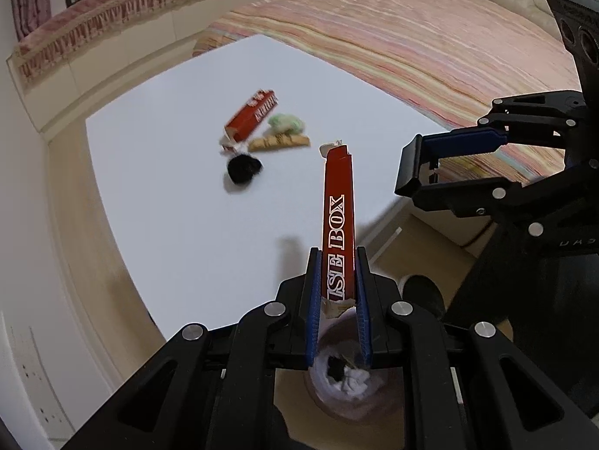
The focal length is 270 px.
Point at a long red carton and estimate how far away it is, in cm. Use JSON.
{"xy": [337, 226], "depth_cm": 12.5}
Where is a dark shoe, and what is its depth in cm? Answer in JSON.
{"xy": [417, 289], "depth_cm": 62.4}
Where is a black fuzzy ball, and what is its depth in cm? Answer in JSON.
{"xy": [243, 167], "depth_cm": 21.0}
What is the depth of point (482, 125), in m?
0.152
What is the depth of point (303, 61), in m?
0.365
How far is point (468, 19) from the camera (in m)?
1.056
